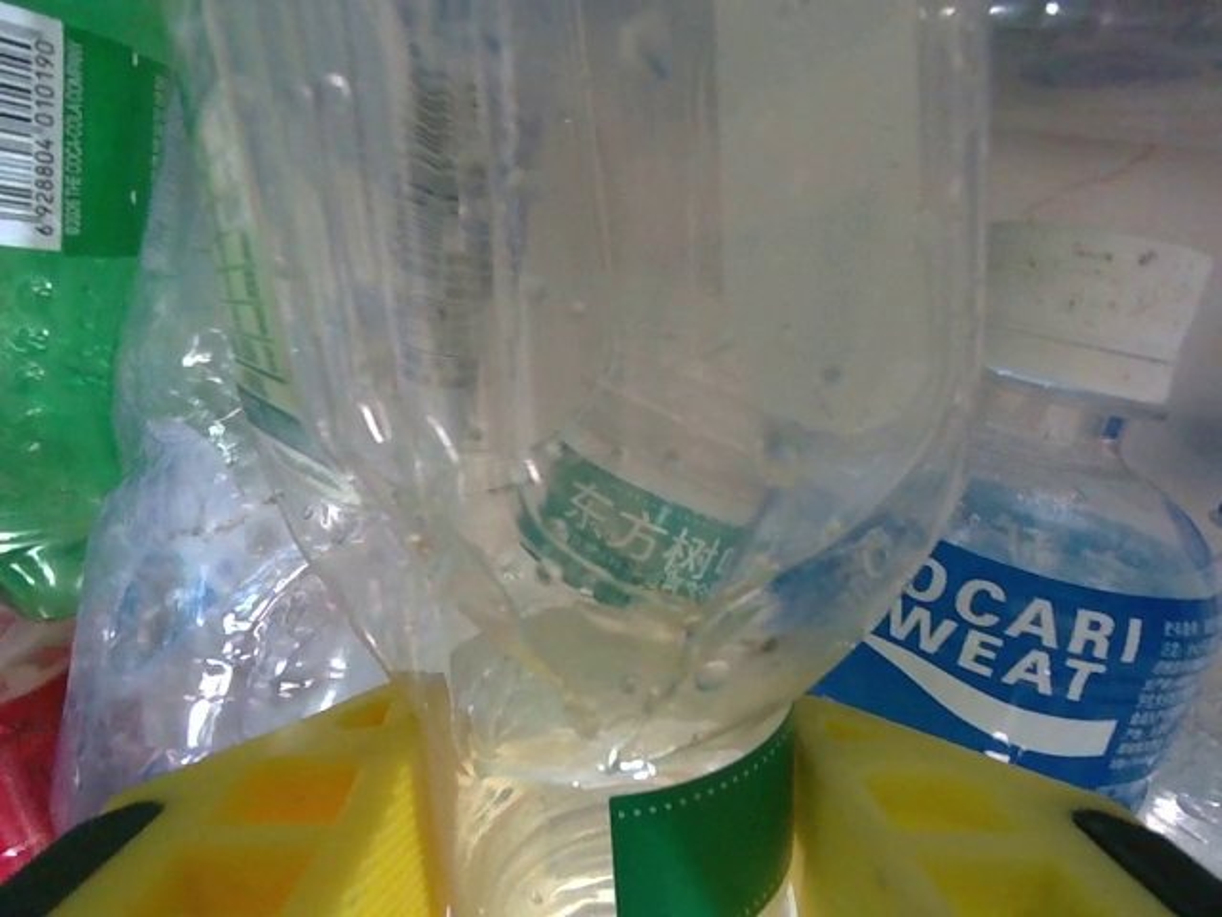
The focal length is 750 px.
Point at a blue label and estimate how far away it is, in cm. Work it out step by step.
Pixel: (1062, 679)
Opposite edges: (896, 604), (1185, 707)
Size in the image = sqrt((1185 - 896)**2 + (707 - 604)**2) = 307 px
Real size ~ 3.9 cm
Depth = focal length * real size / size in the image = 750 * 3.9 / 307 = 9.5 cm
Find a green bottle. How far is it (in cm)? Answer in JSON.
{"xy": [83, 62], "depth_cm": 10.3}
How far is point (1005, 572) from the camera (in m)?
0.09
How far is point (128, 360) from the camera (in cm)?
12.4
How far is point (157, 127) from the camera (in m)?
0.12
